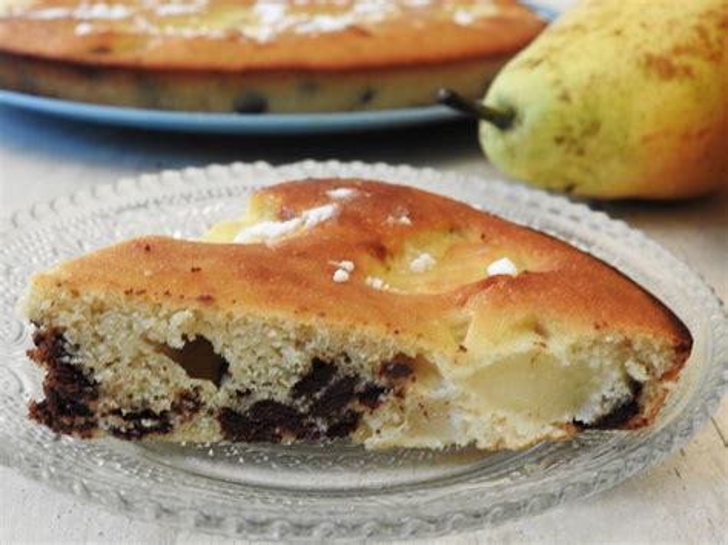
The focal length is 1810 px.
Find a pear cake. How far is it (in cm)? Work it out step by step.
Location: (350, 327)
Edges: (37, 327), (687, 332)
Size in pixels = √((687 - 37)² + (332 - 327)²) = 650 px
Real size ≈ 12.2 cm
Distance = focal length × real size / size in pixels = 1810 × 12.2 / 650 = 34.0 cm
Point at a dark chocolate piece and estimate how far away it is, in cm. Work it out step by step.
Location: (142, 424)
Edges: (109, 430), (171, 421)
Size in pixels = √((171 - 109)² + (430 - 421)²) = 63 px
Real size ≈ 1.2 cm
Distance = focal length × real size / size in pixels = 1810 × 1.2 / 63 = 34.5 cm
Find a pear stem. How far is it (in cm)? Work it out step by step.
Location: (476, 109)
Edges: (438, 94), (512, 123)
Size in pixels = √((512 - 438)² + (123 - 94)²) = 79 px
Real size ≈ 2.0 cm
Distance = focal length × real size / size in pixels = 1810 × 2.0 / 79 = 45.8 cm
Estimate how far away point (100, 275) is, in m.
0.33
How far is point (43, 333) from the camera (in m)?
0.34
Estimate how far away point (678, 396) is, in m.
0.34
